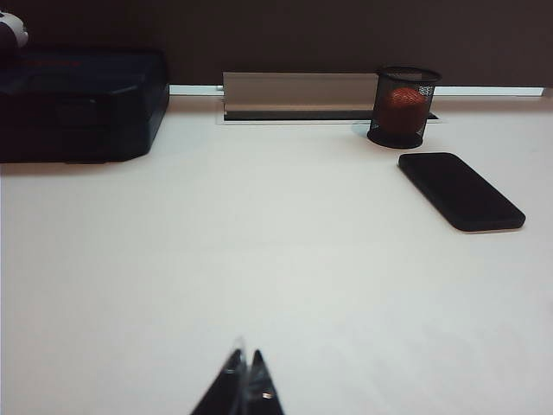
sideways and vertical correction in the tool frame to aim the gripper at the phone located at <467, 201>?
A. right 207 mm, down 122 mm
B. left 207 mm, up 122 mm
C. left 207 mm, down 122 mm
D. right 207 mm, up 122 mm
A. right 207 mm, down 122 mm
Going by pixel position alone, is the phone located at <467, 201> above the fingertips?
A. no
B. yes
B. yes
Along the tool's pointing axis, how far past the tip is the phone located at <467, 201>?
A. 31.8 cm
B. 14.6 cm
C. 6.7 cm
A. 31.8 cm
